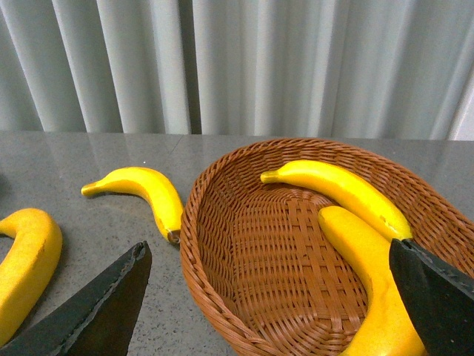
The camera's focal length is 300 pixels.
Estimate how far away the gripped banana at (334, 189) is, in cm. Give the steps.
True span ≈ 16.4 cm
Endpoints: (283, 166), (408, 223)
Span in pixels = √((408 − 283)² + (223 − 166)²) = 137 px
Distance = focal length × true span / span in pixels = 300 × 16.4 / 137 = 35.9 cm
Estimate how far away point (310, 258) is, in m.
0.30
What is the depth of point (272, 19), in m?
0.52
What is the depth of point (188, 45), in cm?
56.2
